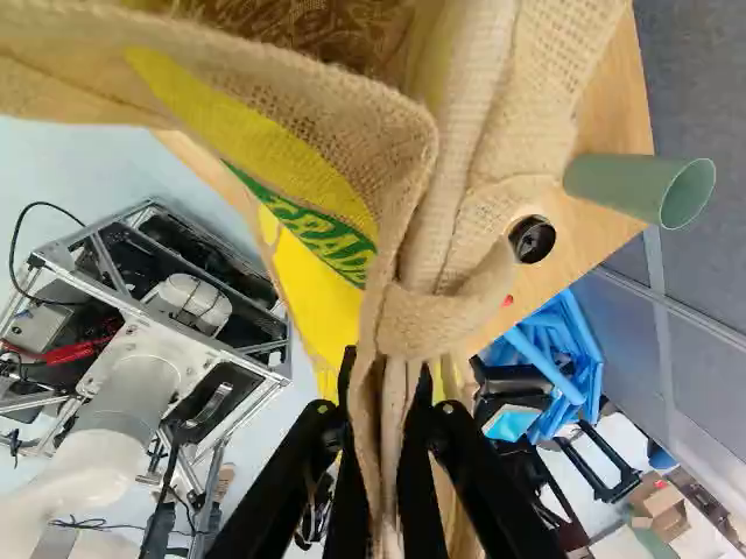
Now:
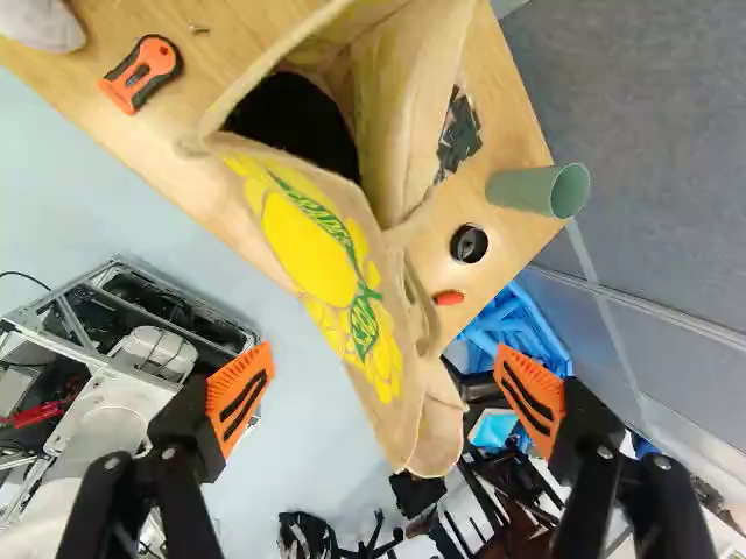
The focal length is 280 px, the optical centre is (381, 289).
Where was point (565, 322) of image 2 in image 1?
[607, 324]
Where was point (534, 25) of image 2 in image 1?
out of view
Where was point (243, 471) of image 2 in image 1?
[259, 425]
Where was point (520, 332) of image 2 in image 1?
[553, 328]
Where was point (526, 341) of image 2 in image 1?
[557, 338]
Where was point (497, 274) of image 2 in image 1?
[556, 276]
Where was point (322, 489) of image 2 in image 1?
hidden
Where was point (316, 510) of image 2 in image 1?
hidden
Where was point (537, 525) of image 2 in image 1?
[541, 519]
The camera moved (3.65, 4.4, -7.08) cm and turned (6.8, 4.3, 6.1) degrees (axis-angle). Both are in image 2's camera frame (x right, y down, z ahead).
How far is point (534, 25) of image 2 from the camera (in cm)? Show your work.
Same point in image 1: out of view, so can't triangulate
Depth by eye ≈ 45.8 cm
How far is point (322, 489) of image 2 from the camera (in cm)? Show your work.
Same point in image 1: hidden, so can't triangulate
Depth by eye ≈ 173.8 cm
